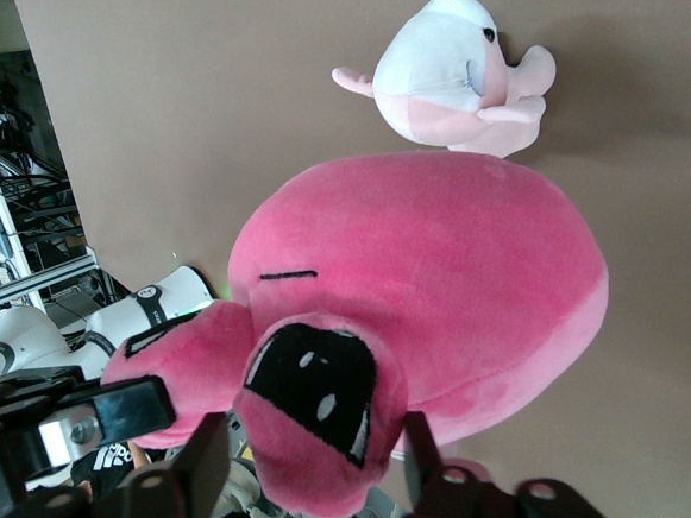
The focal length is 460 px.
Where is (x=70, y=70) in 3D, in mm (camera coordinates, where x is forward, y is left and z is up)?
(1109, 666, 458)

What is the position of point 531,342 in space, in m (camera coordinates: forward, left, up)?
(0.171, -0.069, -0.031)

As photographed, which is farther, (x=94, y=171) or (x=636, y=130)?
(x=94, y=171)

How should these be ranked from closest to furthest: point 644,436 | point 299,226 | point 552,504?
point 552,504 < point 299,226 < point 644,436

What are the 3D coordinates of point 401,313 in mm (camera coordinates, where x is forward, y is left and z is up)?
(171, -21, -20)

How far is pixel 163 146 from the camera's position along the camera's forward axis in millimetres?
948

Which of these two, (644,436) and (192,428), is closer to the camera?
(192,428)

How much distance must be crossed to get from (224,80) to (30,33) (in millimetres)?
831

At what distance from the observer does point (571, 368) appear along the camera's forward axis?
0.53 m

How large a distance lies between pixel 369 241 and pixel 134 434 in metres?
0.13

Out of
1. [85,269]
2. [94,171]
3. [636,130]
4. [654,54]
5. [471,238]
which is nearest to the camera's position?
[471,238]

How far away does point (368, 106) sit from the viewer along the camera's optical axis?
57.6 centimetres

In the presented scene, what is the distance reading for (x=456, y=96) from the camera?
12.99 inches

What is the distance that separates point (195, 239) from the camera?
100.0 cm

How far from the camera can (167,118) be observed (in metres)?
0.90

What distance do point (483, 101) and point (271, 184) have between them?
47.9 centimetres

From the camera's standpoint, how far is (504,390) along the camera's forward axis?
0.573ft

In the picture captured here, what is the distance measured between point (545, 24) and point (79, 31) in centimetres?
101.2

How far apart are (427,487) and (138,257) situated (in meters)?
1.29

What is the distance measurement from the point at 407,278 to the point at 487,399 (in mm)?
56

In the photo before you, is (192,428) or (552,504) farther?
(192,428)

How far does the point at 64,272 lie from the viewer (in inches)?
60.53

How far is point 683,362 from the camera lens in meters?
0.45
